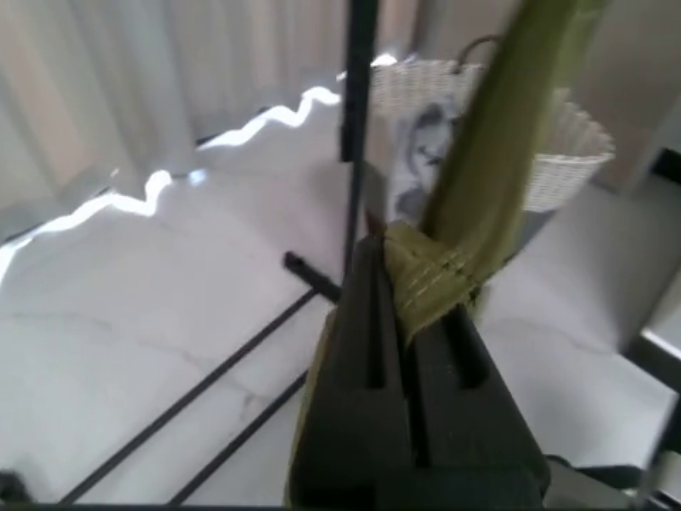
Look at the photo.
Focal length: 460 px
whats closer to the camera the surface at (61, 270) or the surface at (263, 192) the surface at (61, 270)
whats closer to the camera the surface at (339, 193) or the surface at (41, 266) the surface at (41, 266)
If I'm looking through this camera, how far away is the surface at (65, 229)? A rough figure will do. 1.2 m
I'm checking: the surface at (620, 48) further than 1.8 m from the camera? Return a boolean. false
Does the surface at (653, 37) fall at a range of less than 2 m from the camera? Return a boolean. true
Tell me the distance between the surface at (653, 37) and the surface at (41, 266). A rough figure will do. 1.7 m
